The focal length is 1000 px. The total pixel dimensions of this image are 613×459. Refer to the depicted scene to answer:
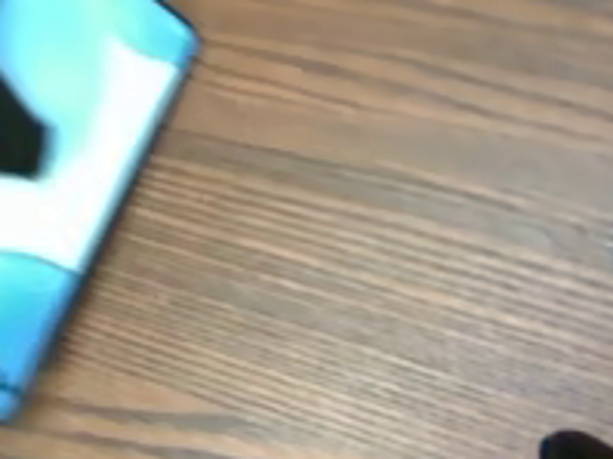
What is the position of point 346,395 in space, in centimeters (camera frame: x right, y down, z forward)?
(1.0, 5.2, 33.9)

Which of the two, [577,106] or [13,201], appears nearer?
[13,201]

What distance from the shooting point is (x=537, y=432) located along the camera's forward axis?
0.332 meters

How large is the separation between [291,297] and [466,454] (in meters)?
0.070

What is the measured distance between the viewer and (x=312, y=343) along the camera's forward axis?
0.343 meters

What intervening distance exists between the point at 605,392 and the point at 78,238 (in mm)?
166

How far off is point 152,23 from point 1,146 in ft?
0.251

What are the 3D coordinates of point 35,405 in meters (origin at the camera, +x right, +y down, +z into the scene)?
(-0.094, 0.062, 0.347)

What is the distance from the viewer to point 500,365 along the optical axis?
0.337 m

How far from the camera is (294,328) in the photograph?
0.344 meters

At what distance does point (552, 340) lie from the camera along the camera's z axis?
1.105ft

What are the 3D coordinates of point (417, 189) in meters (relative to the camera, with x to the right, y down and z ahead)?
(0.034, -0.014, 0.349)

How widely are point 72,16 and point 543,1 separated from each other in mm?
159

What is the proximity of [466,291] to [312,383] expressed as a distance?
5.7 cm

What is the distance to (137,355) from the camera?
34.7 centimetres

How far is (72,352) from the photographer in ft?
1.145

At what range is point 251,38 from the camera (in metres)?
0.365

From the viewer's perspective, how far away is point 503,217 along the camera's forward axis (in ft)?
1.132

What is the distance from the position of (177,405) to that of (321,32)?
139 mm
